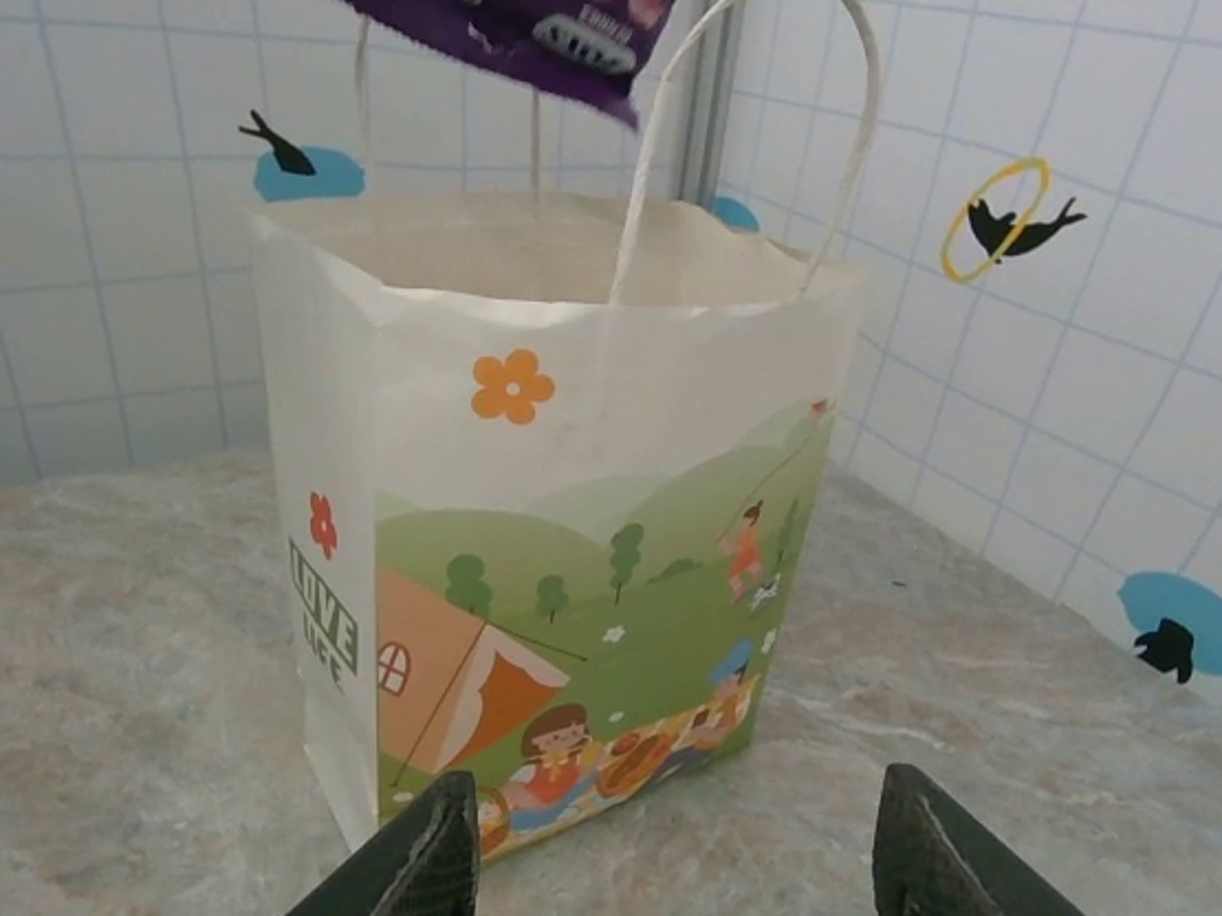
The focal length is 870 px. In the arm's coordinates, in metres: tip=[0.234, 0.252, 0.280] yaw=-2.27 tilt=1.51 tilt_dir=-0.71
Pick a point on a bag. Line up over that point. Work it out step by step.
Bag: pixel (553, 404)
Spot straight below the gripper: below the image
Offset right in the image ≈ -0.034 m
Offset up in the image ≈ 0.190 m
Image right, in the arm's axes = (cos(yaw), sin(yaw)) = (cos(-2.27), sin(-2.27)) = (-0.644, -0.765)
Image up, in the arm's axes = (-sin(yaw), cos(yaw)) = (0.765, -0.644)
Move = offset right * image right + offset up * image up = -0.034 * (-0.644, -0.765) + 0.190 * (0.765, -0.644) = (0.167, -0.096) m
Target = tip + move = (0.234, 0.252) + (0.167, -0.096) = (0.401, 0.156) m
Length of the move = sqrt(0.167^2 + (-0.096)^2) = 0.193 m
Lined up before the move (within 0.02 m)? 0.193 >= 0.02, so no
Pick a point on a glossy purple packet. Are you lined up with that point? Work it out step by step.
Glossy purple packet: pixel (573, 34)
Spot straight below the gripper: below the image
Offset right in the image ≈ -0.043 m
Offset up in the image ≈ 0.270 m
Image right, in the arm's axes = (cos(yaw), sin(yaw)) = (cos(-2.27), sin(-2.27)) = (-0.644, -0.765)
Image up, in the arm's axes = (-sin(yaw), cos(yaw)) = (0.765, -0.644)
Move = offset right * image right + offset up * image up = -0.043 * (-0.644, -0.765) + 0.270 * (0.765, -0.644) = (0.234, -0.141) m
Target = tip + move = (0.234, 0.252) + (0.234, -0.141) = (0.468, 0.111) m
Length of the move = sqrt(0.234^2 + (-0.141)^2) = 0.273 m
Lined up (within 0.02 m)? 0.273 >= 0.02, so no
